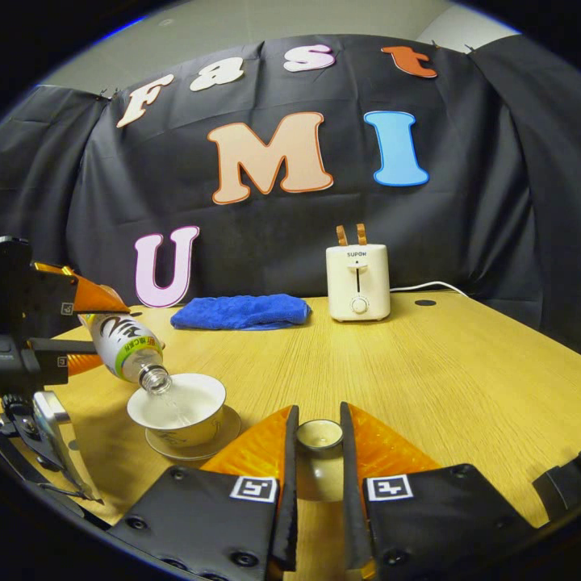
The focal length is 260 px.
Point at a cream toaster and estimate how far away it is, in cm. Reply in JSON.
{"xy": [357, 282], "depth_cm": 52.1}
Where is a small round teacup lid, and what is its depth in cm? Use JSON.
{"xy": [319, 436], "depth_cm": 12.6}
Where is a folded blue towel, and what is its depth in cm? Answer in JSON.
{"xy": [241, 310], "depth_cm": 58.9}
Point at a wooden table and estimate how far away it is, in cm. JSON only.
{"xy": [464, 378], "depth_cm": 27.3}
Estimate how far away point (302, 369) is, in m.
0.350
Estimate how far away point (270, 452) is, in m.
0.098
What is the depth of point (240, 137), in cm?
64.6
